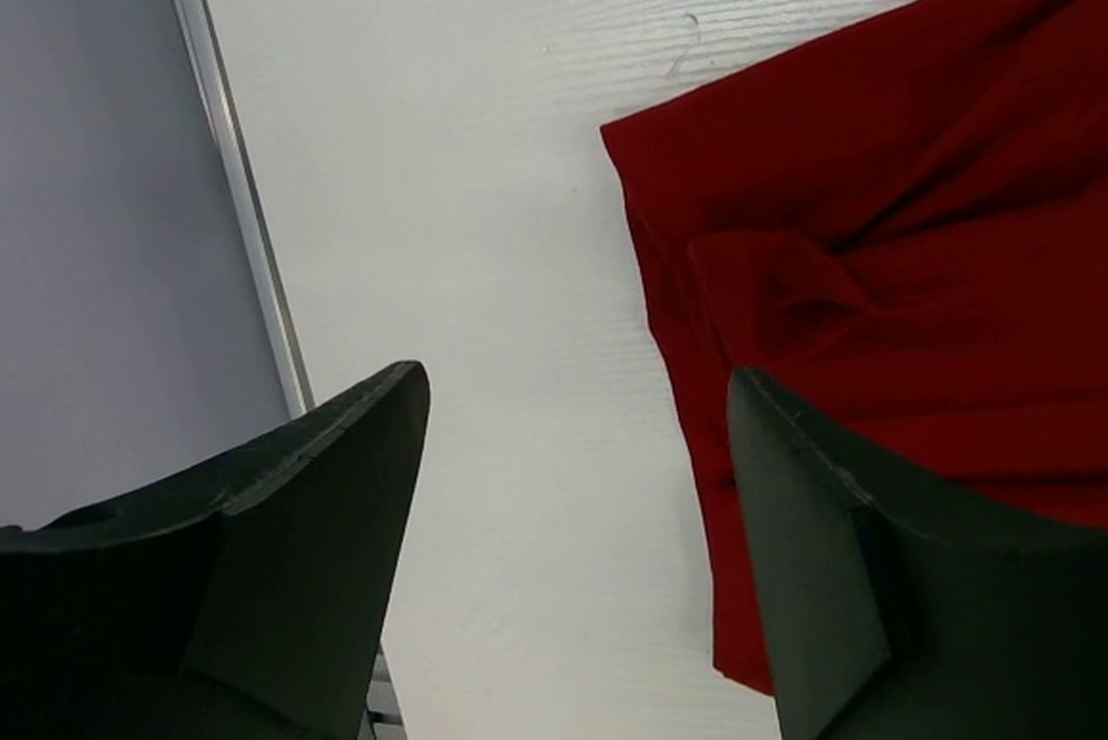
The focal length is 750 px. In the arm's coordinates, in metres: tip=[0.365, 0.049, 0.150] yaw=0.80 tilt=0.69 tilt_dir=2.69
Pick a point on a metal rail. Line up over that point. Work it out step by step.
Metal rail: at (211, 111)
Spot straight below the gripper: (676, 262)
Error right in the image ≈ -0.216 m
Error up in the image ≈ 0.052 m
Image right, in the arm's axes = (cos(yaw), sin(yaw)) = (cos(0.80), sin(0.80)) = (0.697, 0.717)
Image up, in the arm's axes = (-sin(yaw), cos(yaw)) = (-0.717, 0.697)
Move = error right × image right + error up × image up = -0.216 × (0.697, 0.717) + 0.052 × (-0.717, 0.697) = (-0.188, -0.119) m
New position = tip + move = (0.365, 0.049) + (-0.188, -0.119) = (0.177, -0.070) m
Distance to move = √((-0.188)² + (-0.119)²) = 0.222 m
Lined up before moving (within 0.02 m)? 0.222 ≥ 0.02, so no
